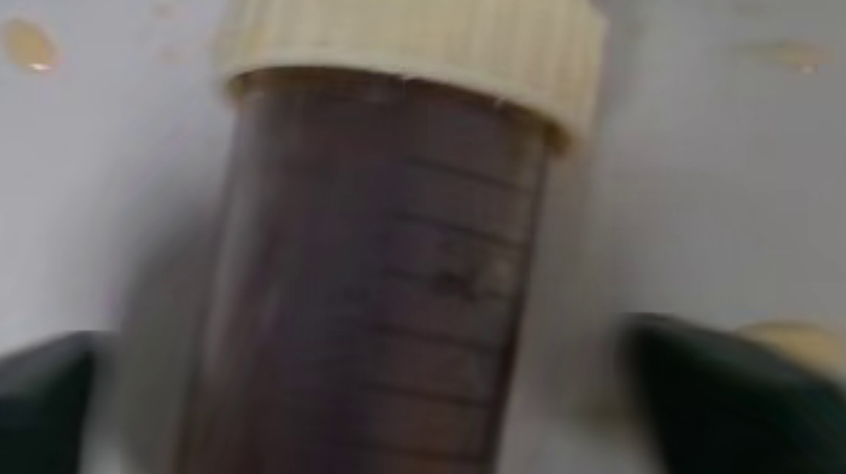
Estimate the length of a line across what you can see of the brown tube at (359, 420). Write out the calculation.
Physical span ≈ 2.8 cm
Edge pixels: (186, 397), (501, 440)
Apparent span = √((501 − 186)² + (440 − 397)²) = 318 px
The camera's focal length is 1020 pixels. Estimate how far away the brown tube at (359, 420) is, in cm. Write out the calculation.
Depth = focal length × physical span ÷ apparent span = 1020 × 2.8 ÷ 318 = 9.0 cm
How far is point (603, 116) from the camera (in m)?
0.110
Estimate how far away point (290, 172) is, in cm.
9.1
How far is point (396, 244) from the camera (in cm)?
8.7
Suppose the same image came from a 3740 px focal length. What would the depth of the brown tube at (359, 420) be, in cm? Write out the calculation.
Depth = focal length × physical span ÷ apparent span = 3740 × 2.8 ÷ 318 = 32.9 cm
